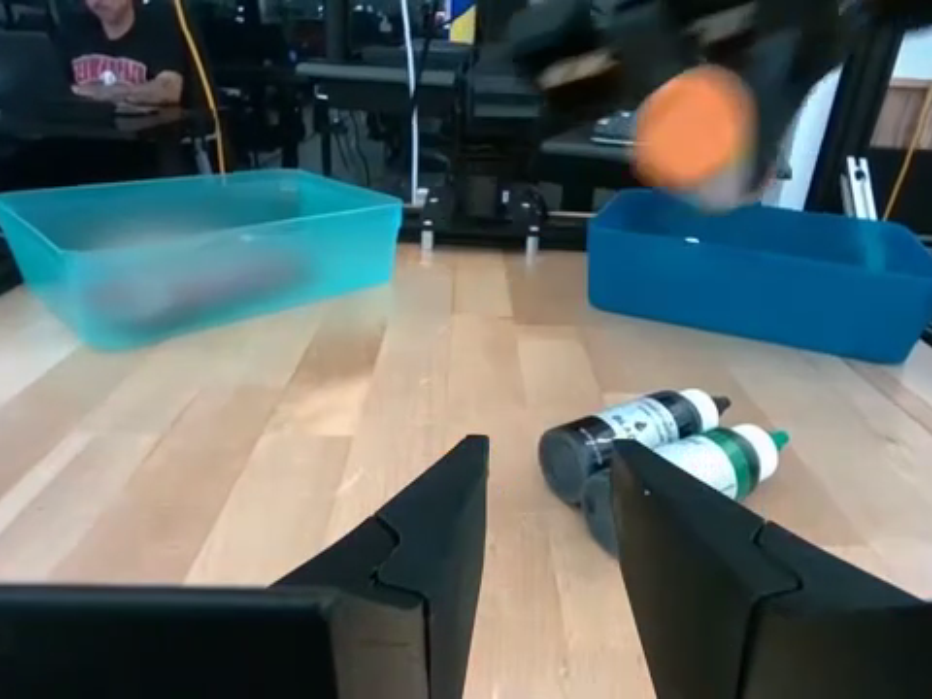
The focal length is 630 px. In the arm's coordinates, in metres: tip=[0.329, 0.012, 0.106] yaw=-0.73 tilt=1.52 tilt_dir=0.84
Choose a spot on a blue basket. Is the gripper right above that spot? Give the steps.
Blue basket: pixel (824, 282)
Going straight down, the gripper lands: below the image
Offset right in the image ≈ 0.228 m
Offset up in the image ≈ 0.333 m
Image right, in the arm's axes = (cos(yaw), sin(yaw)) = (cos(-0.73), sin(-0.73)) = (0.745, -0.667)
Image up, in the arm's axes = (-sin(yaw), cos(yaw)) = (0.667, 0.745)
Move = offset right × image right + offset up × image up = 0.228 × (0.745, -0.667) + 0.333 × (0.667, 0.745) = (0.392, 0.096) m
Target = tip + move = (0.329, 0.012) + (0.392, 0.096) = (0.721, 0.108) m
Length of the move = √(0.392² + 0.096²) = 0.404 m
Lined up (within 0.02 m)? 0.404 ≥ 0.02, so no
